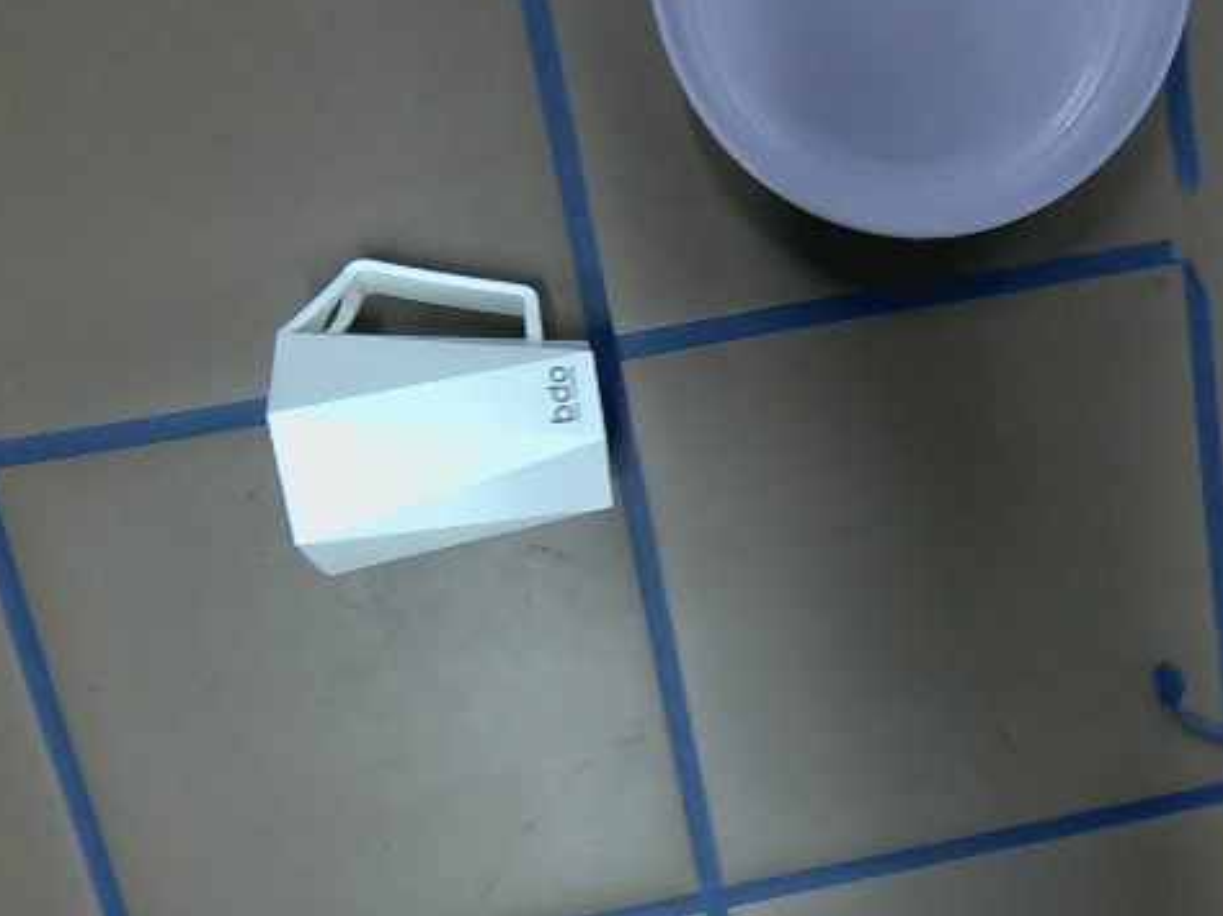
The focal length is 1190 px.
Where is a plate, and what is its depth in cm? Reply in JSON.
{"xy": [914, 81], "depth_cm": 45.5}
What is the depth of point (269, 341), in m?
0.451
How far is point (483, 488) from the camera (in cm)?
40.8
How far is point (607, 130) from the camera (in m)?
0.450
